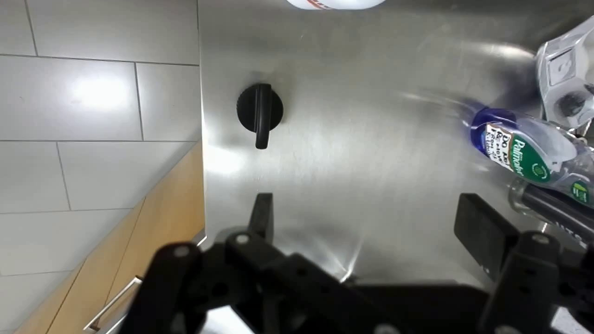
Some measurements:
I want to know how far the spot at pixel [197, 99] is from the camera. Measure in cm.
136.9
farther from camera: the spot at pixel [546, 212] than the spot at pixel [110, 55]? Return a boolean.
False
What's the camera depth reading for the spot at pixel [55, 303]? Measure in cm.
122.9
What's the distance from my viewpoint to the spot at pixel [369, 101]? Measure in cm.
56.0
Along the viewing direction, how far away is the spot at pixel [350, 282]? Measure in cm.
73.6
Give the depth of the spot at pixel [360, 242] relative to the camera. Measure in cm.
69.2
